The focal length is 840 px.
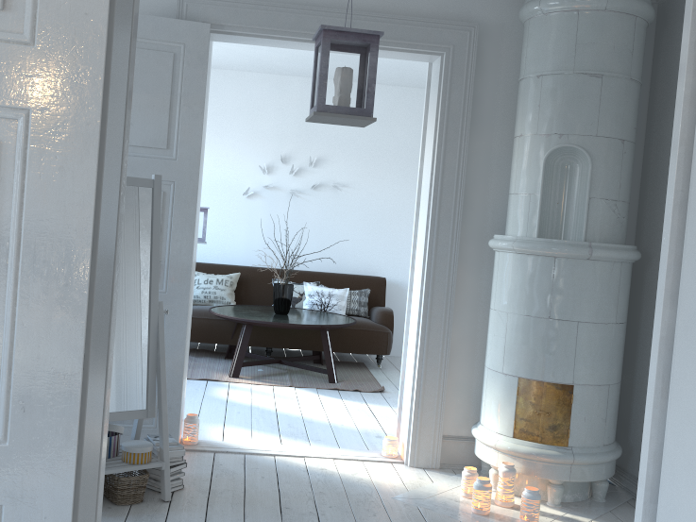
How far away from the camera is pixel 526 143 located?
4405 mm

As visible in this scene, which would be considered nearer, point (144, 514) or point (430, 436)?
point (144, 514)

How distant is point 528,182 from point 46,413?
10.8ft

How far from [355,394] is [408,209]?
2700 mm

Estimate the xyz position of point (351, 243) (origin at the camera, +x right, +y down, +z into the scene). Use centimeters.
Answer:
(4, -19, 871)

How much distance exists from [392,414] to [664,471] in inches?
163

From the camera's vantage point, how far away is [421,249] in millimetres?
4797

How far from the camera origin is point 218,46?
7.36 meters

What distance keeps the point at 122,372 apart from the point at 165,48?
1.75m

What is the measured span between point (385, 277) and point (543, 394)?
458 cm

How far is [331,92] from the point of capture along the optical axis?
2.97m

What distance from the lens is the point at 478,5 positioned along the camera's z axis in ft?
15.5

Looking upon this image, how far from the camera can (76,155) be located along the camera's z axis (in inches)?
58.8

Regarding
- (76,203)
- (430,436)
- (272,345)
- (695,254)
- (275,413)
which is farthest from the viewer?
(272,345)

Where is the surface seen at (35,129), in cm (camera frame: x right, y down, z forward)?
(-56, -23, 147)

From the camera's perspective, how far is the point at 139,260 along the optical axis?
3.85 metres

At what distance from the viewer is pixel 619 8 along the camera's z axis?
420cm

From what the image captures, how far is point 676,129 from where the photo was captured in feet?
6.60

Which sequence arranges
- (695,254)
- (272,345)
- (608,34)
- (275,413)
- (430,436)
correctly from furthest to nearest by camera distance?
(272,345) → (275,413) → (430,436) → (608,34) → (695,254)

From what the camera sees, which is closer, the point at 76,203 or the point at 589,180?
the point at 76,203

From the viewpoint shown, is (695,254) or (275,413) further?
(275,413)

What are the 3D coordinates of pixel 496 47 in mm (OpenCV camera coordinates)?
(831, -1200, 4741)

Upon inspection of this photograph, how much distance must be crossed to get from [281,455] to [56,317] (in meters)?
3.37
